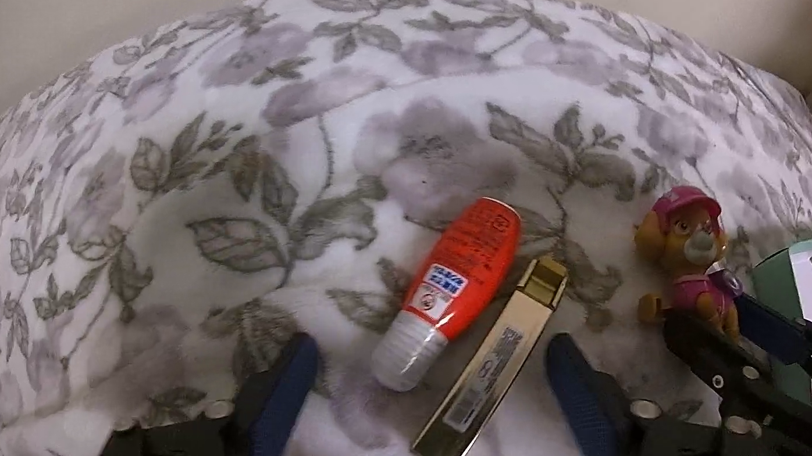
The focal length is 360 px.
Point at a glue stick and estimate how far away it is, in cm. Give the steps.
Position in the image: (466, 265)
Endpoints: (386, 386), (508, 206)
Apparent size = √((508 - 386)² + (386 - 206)²) = 217 px
Actual size ≈ 7.6 cm
Depth = focal length · actual size / apparent size = 360 · 7.6 / 217 = 12.6 cm
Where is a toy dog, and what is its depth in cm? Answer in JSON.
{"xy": [680, 236], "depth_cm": 12.2}
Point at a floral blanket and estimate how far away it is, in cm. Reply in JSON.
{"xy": [237, 178], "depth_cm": 14.7}
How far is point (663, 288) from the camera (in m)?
0.138
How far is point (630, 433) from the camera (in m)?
0.064
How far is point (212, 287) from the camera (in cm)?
12.8
